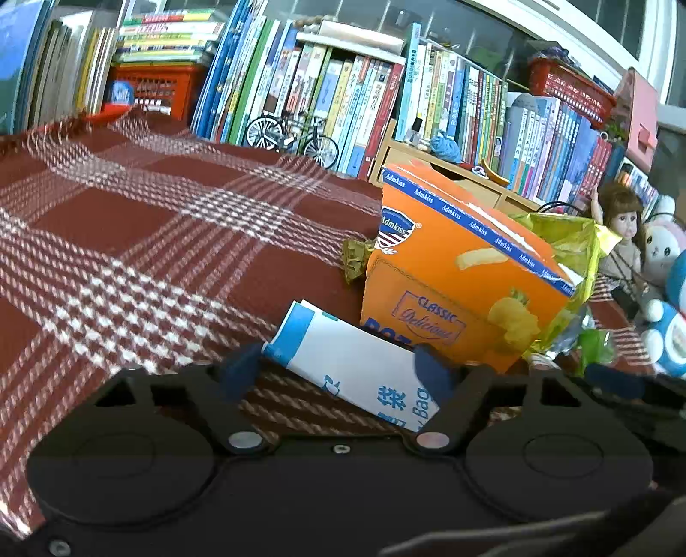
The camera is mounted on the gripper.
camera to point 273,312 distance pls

19.0 cm

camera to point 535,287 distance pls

16.5 cm

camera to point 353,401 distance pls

15.1 cm

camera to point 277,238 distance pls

26.6 cm

